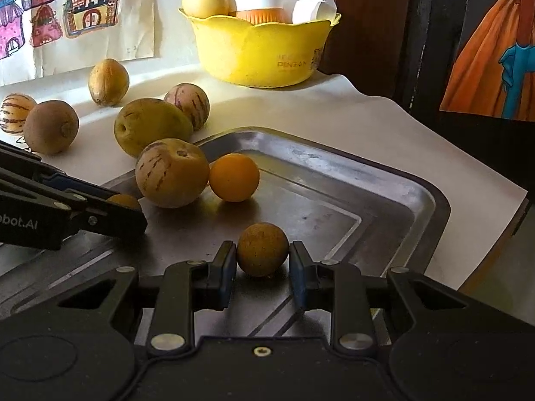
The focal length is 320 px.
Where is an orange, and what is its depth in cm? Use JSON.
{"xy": [233, 177], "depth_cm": 20.2}
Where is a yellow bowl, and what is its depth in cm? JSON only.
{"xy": [241, 53], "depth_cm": 35.6}
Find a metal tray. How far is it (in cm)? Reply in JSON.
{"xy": [367, 214], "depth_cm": 20.0}
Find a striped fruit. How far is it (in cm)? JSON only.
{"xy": [16, 105], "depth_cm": 26.5}
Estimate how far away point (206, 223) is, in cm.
19.7
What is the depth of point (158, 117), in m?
0.237
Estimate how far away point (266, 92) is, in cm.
40.0
